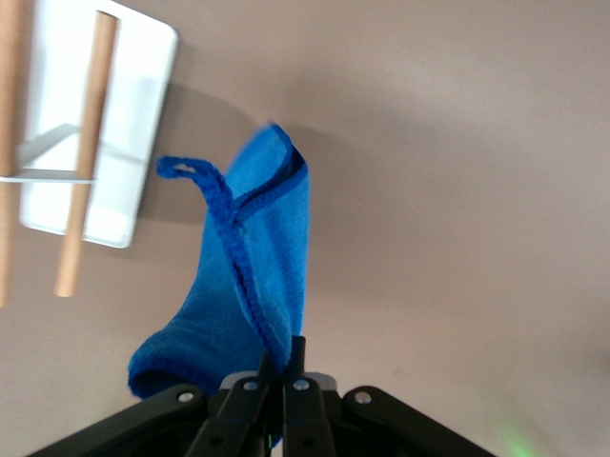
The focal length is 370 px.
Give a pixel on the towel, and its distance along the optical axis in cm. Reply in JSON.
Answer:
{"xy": [253, 270], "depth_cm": 17.7}

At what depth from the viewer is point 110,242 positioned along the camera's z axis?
0.415m

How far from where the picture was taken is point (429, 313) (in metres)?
0.565

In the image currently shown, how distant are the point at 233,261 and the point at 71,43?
0.290m

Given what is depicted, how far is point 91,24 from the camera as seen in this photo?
1.043ft

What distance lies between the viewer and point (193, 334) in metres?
0.199

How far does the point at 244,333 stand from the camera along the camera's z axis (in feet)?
0.664

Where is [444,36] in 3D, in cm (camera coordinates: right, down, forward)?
(14.1, -20.3, 37.9)

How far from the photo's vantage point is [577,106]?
443 millimetres

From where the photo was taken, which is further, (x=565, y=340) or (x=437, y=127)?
(x=565, y=340)

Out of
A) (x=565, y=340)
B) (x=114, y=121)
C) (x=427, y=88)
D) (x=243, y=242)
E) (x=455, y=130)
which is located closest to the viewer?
(x=243, y=242)

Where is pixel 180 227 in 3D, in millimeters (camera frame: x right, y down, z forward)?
(-147, -6, 427)

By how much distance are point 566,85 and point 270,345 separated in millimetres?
467

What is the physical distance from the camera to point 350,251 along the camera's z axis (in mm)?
486

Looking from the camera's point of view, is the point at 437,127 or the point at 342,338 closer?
the point at 437,127

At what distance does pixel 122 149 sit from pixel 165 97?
0.227 ft

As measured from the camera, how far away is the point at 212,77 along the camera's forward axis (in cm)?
35.9

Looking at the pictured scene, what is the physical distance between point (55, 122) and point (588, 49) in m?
0.567
